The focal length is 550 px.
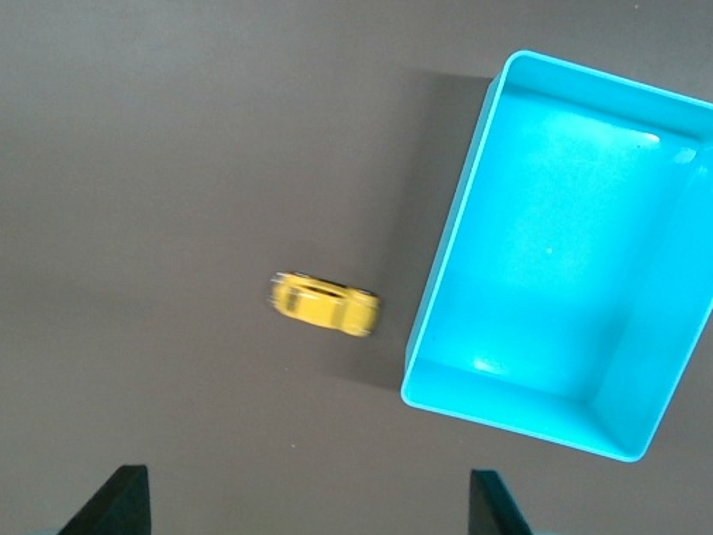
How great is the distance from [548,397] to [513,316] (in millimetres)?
98

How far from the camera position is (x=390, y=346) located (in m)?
0.599

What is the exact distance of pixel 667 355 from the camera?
50.1cm

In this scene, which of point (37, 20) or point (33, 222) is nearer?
point (37, 20)

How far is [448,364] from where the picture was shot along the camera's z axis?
1.977 ft

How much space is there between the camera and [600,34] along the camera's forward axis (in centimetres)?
52.3

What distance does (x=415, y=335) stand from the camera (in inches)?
20.56

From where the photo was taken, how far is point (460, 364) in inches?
23.70

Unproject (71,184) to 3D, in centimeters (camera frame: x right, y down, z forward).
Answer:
(-29.9, -8.7, 56.8)

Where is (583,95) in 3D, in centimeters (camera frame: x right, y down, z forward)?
(20.8, -15.7, 50.3)

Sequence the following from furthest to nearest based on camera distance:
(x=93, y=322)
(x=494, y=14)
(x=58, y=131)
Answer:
(x=93, y=322), (x=58, y=131), (x=494, y=14)

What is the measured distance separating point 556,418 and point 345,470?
0.248m

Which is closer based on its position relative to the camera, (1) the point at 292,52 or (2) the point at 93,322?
(1) the point at 292,52

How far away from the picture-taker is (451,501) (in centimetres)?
63.9

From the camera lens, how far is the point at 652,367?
516 millimetres

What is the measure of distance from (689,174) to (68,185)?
634 millimetres

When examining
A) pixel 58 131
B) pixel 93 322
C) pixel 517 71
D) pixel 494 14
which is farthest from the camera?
pixel 93 322

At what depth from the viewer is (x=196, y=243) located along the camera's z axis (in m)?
0.579

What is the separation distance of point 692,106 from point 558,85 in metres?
0.108

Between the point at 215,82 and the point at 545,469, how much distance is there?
0.556 m

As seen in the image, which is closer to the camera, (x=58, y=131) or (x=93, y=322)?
(x=58, y=131)

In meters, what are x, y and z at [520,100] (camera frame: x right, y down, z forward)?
(0.160, -0.162, 0.538)

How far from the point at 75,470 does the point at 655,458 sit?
684mm
